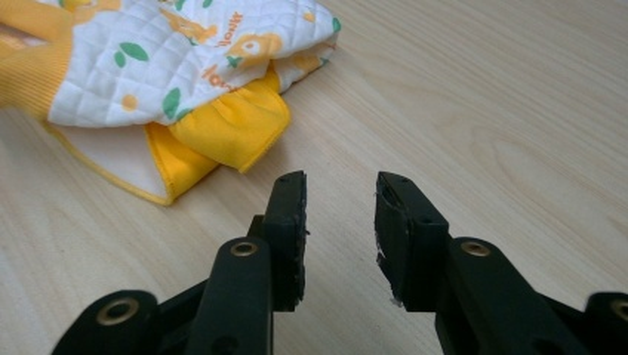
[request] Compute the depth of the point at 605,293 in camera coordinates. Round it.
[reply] ~6 cm
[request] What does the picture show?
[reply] A black two-fingered gripper is open above a light wood-grain surface, with a white and yellow patterned cloth item nearby.
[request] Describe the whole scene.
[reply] A light wood-grain surface fills the background. At the upper left lies a crumpled, quilted white fabric item with yellow trim and a print of orange figures and green leaves. Two black gripper fingers reach in from the bottom, held apart with nothing between them.
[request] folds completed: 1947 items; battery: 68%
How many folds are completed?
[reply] 1947 items have been folded.
